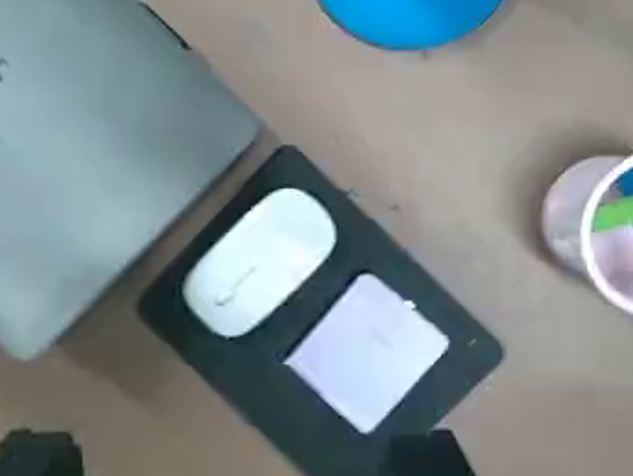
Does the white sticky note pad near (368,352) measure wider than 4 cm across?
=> Yep.
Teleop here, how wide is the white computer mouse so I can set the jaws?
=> 5.9 cm.
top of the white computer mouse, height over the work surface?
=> 2.6 cm.
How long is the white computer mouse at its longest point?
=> 11.1 cm.
